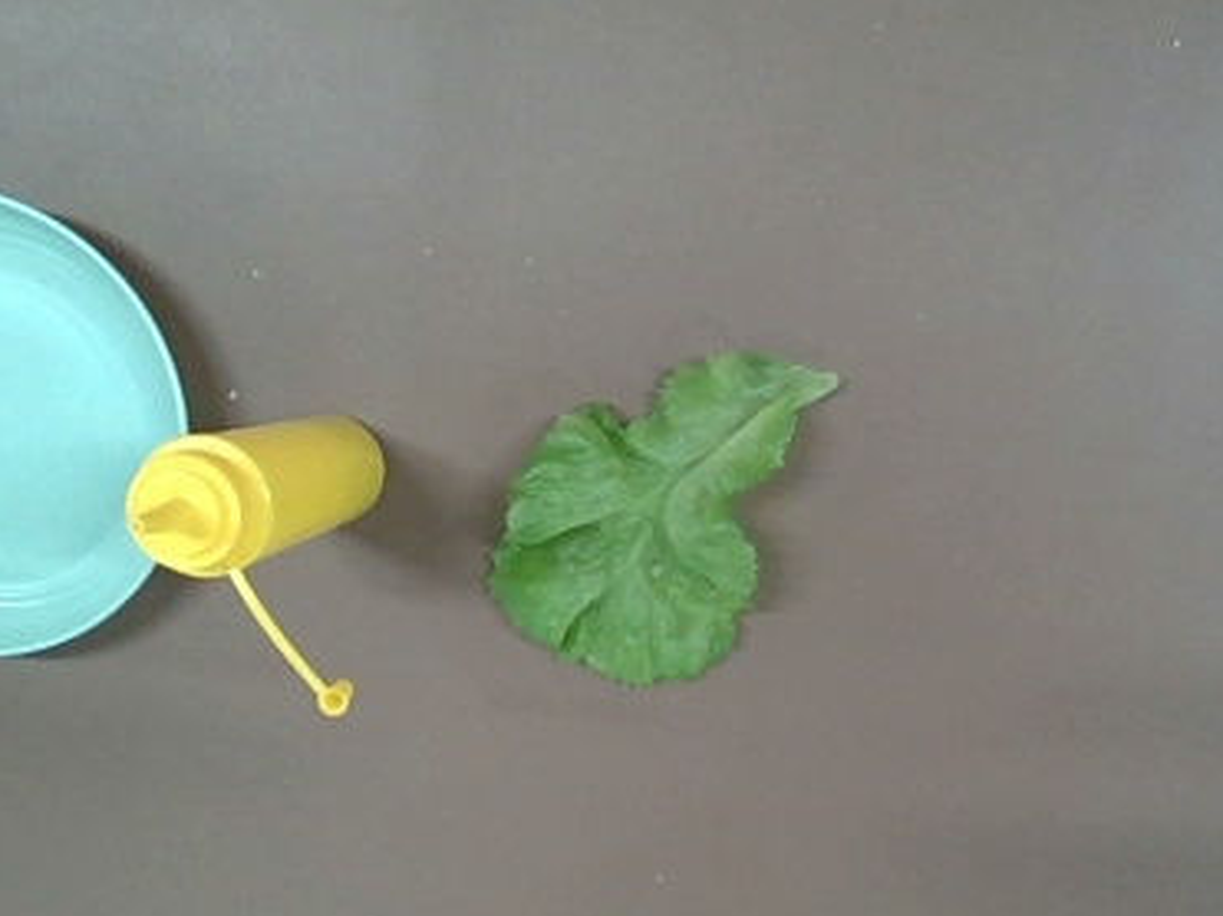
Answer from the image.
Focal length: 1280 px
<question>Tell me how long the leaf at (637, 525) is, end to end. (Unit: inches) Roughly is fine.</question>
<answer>close to 6 in</answer>
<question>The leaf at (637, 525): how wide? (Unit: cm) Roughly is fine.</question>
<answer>I'd estimate 10 cm.</answer>
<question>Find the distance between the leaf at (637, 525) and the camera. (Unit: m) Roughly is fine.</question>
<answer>Looks like 0.54 m.</answer>
